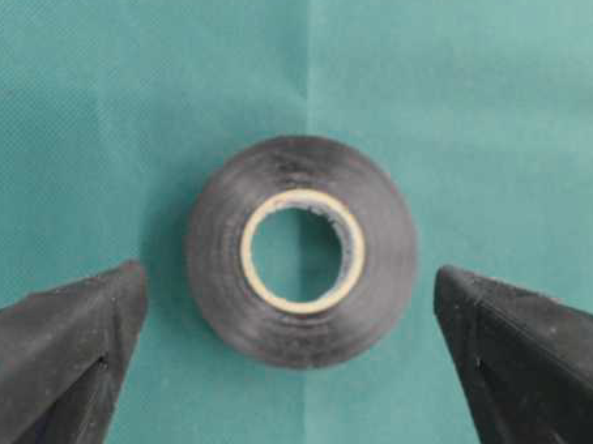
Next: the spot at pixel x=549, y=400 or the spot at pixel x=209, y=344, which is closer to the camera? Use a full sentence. Of the spot at pixel x=549, y=400 and the spot at pixel x=209, y=344, nearest the camera position is the spot at pixel x=549, y=400.
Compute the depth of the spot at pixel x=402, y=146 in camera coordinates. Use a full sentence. In camera coordinates, the spot at pixel x=402, y=146 has a depth of 277 mm.
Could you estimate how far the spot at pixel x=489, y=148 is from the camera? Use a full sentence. Looking through the camera, the spot at pixel x=489, y=148 is about 282 mm away.
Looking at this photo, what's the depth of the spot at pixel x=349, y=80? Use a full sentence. The spot at pixel x=349, y=80 appears at a camera distance of 278 mm.
